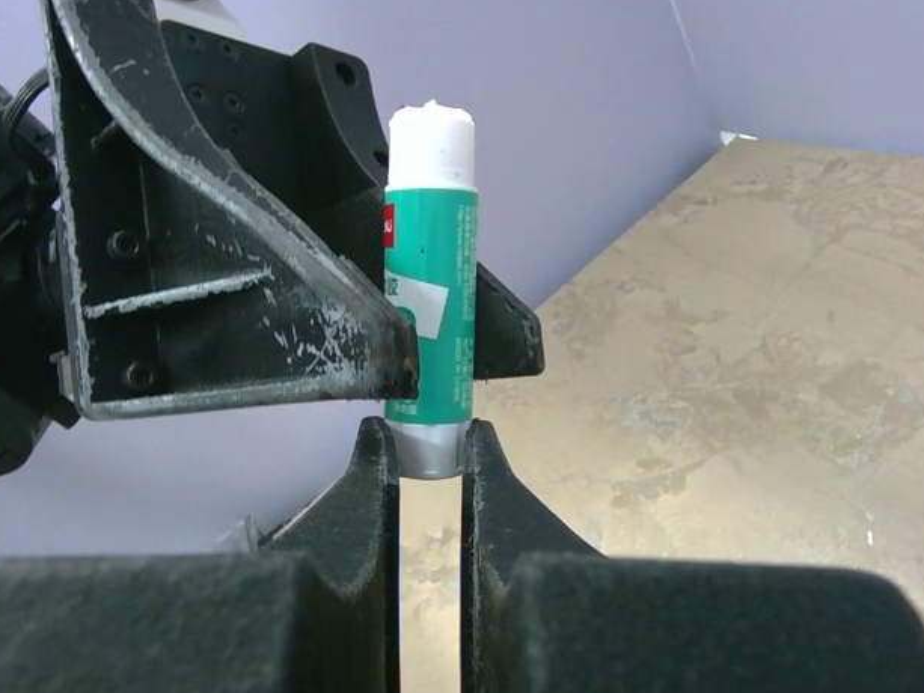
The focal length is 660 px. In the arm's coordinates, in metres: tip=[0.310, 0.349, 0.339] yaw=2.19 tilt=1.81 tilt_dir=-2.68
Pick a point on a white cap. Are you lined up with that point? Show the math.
White cap: at (430, 130)
Spot straight below the gripper: (432, 480)
Error right in the picture ≈ 0.038 m
Error up in the picture ≈ 0.019 m
Picture right, in the arm's axes = (cos(yaw), sin(yaw)) = (cos(2.19), sin(2.19)) = (-0.580, 0.814)
Picture up, in the arm's axes = (-sin(yaw), cos(yaw)) = (-0.814, -0.580)
Move = error right · picture right + error up · picture up = 0.038 · (-0.580, 0.814) + 0.019 · (-0.814, -0.580) = (-0.038, 0.020) m
New position = tip + move = (0.310, 0.349) + (-0.038, 0.020) = (0.272, 0.369) m
Length of the move = √((-0.038)² + 0.020²) = 0.043 m
Lined up (within 0.02 m)? 0.043 ≥ 0.02, so no
